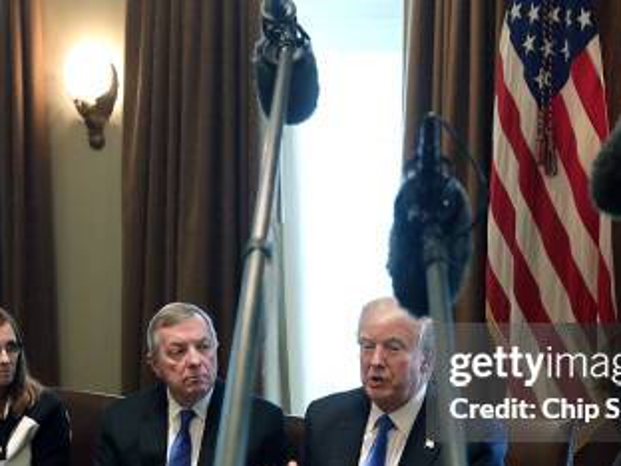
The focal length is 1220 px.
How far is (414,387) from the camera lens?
326cm

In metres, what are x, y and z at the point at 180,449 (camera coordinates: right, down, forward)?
(-0.38, 0.63, 3.55)

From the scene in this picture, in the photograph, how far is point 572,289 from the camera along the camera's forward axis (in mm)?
4166

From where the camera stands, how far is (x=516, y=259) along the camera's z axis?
13.9ft

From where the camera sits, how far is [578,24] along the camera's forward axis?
165 inches

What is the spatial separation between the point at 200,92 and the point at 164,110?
0.66 ft

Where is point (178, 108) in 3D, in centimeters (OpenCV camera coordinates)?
(-56, -52, 515)

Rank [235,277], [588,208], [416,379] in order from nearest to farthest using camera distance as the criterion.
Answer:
[416,379] → [588,208] → [235,277]

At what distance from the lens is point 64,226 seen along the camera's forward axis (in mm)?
5624

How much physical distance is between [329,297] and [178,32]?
131 cm

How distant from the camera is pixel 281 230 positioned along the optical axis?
5.11 meters

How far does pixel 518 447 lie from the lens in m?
3.38

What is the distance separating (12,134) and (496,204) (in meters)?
2.34

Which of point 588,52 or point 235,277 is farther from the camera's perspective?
point 235,277

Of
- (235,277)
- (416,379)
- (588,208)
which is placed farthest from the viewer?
(235,277)

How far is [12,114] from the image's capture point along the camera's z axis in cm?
547

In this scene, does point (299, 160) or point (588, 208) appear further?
point (299, 160)

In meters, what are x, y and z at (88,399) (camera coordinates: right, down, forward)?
(-0.72, 0.54, 3.97)

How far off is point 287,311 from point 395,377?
1996 millimetres

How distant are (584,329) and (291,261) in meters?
1.49

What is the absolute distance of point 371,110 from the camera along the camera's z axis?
5290 mm

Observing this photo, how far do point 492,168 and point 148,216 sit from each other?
5.15ft
